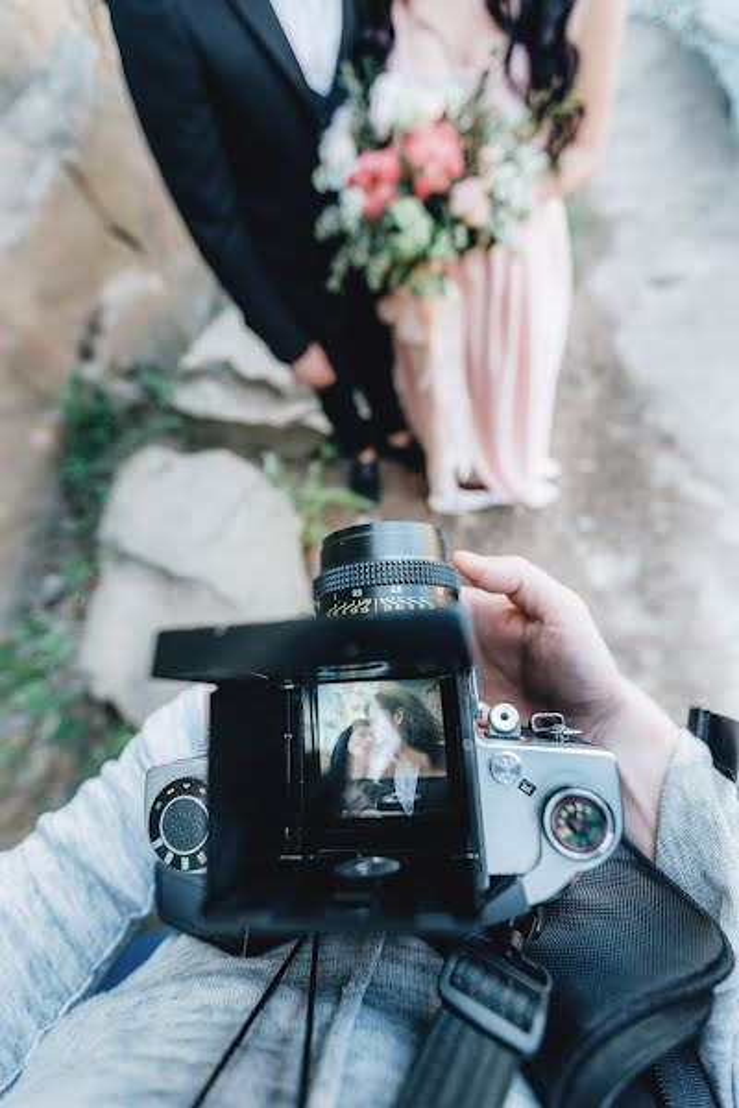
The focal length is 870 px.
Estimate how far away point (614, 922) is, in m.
0.327
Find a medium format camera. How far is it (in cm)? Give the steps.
Location: (372, 763)
Opposite edges: (154, 671), (619, 818)
Apparent span = √((619 − 154)² + (818 − 671)²) = 488 px
True span ≈ 17.9 cm
Depth = focal length × true span ÷ apparent span = 870 × 17.9 ÷ 488 = 31.9 cm
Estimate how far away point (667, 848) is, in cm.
34.8
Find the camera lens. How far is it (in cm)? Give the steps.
Location: (385, 569)
Opposite edges: (316, 577), (451, 566)
Apparent span = √((451 − 316)² + (577 − 566)²) = 135 px
True span ≈ 5.8 cm
Depth = focal length × true span ÷ apparent span = 870 × 5.8 ÷ 135 = 37.4 cm
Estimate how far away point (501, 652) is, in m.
0.448
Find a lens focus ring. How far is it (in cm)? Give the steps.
Location: (387, 575)
Opposite edges: (314, 580), (457, 573)
Apparent span = √((457 − 314)² + (580 − 573)²) = 143 px
True span ≈ 6.0 cm
Depth = focal length × true span ÷ apparent span = 870 × 6.0 ÷ 143 = 36.5 cm
